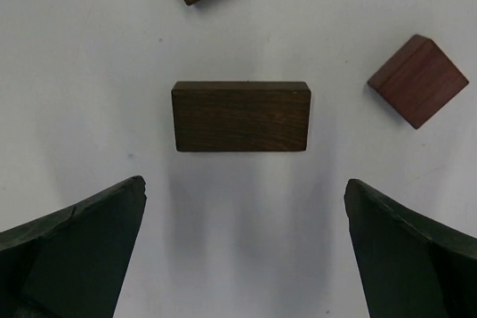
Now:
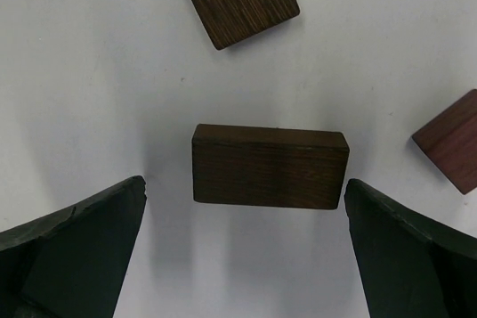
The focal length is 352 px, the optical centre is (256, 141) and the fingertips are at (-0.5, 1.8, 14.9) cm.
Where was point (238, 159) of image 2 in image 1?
[213, 107]
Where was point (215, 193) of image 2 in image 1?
[195, 141]
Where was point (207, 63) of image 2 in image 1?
[181, 23]
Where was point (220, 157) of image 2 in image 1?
[197, 106]
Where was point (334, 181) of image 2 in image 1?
[300, 122]
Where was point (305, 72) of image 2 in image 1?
[268, 27]
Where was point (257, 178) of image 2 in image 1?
[231, 123]
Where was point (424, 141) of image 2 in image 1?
[375, 81]
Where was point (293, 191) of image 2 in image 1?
[264, 134]
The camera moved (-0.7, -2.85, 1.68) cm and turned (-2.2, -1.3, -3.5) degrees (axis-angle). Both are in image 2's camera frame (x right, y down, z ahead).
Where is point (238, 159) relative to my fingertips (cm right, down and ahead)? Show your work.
Match in image 1: (213, 107)
Lens distortion: small
With the camera's turn undone = (213, 107) rotated by (2.2, 1.3, 3.5) degrees = (223, 91)
Parallax in y = 91 - 159 = -68 px
Pixels from centre = 91 - 141 = -50 px
Depth = (focal length * move down - pixels from centre * move ahead) / parallax = (352 * (-2.85) - (-50) * 1.68) / (-68) = (-1003.2 - (-84)) / (-68) = -919.2 / (-68) = 13.5 cm
Right of the camera = (x - centre x) * depth / focal length = (238 - 256) * 13.5 / 352 = -0.7 cm
Down from the camera = (y - centre y) * depth / focal length = (159 - 141) * 13.5 / 352 = 0.7 cm
From the fingertips = (right, down, depth) - fingertips = (-0.7, 0.7, 13.5) - (-0.5, 1.8, 14.9) = (-0.2, -1.1, -1.4) cm
Is that point where the fingertips would close? no
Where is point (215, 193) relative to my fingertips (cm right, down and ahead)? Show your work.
Match in image 1: (195, 141)
Lens distortion: small
With the camera's turn undone = (195, 141) rotated by (2.2, 1.3, 3.5) degrees = (204, 124)
Parallax in y = 124 - 193 = -69 px
Pixels from centre = 124 - 141 = -17 px
Depth = (focal length * move down - pixels from centre * move ahead) / parallax = (352 * (-2.85) - (-17) * 1.68) / (-69) = (-1003.2 - (-28.56)) / (-69) = -974.64 / (-69) = 14.1 cm
Right of the camera = (x - centre x) * depth / focal length = (215 - 256) * 14.1 / 352 = -1.6 cm
Down from the camera = (y - centre y) * depth / focal length = (193 - 141) * 14.1 / 352 = 2.1 cm
From the fingertips = (right, down, depth) - fingertips = (-1.6, 2.1, 14.1) - (-0.5, 1.8, 14.9) = (-1.1, 0.3, -0.8) cm
Is that point where the fingertips would close? yes
